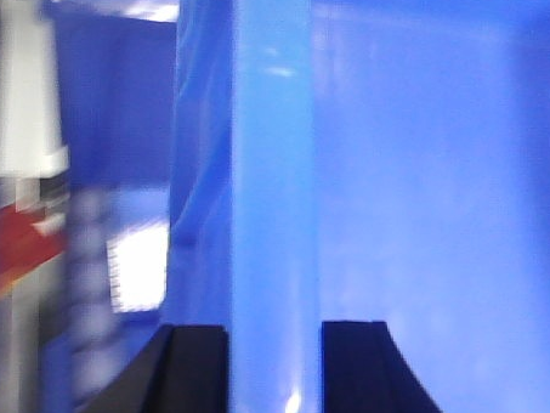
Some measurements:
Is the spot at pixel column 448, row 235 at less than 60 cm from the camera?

yes

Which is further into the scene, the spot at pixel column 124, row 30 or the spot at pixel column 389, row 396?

the spot at pixel column 124, row 30

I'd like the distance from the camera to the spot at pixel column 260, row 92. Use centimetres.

11.2 cm

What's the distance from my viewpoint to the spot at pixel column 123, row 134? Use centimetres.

49.2 cm

